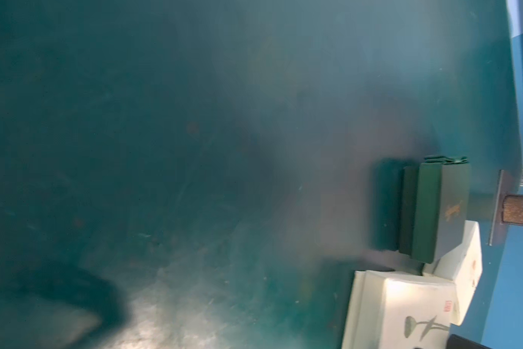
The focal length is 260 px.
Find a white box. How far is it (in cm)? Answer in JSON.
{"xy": [399, 310], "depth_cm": 18.8}
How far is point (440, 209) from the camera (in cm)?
22.2
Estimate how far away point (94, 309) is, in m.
0.097
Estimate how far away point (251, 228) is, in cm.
13.9
